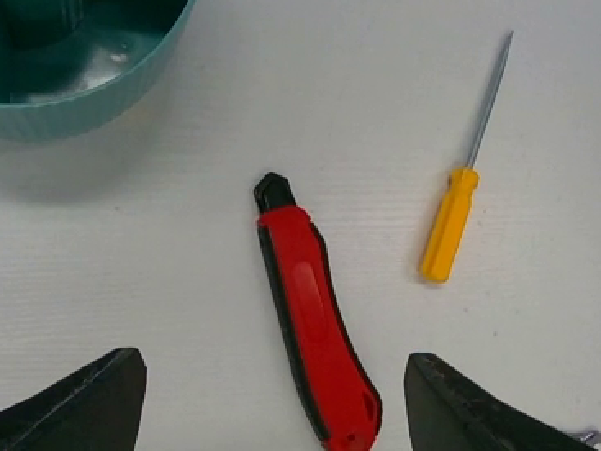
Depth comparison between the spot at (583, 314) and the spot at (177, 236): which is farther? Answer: the spot at (583, 314)
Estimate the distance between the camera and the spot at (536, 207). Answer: about 39.5 cm
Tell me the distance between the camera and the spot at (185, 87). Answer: about 33.5 cm
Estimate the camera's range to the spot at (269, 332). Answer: about 33.9 cm
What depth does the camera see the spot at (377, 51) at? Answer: about 36.9 cm
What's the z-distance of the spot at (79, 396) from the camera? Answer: about 10.8 cm
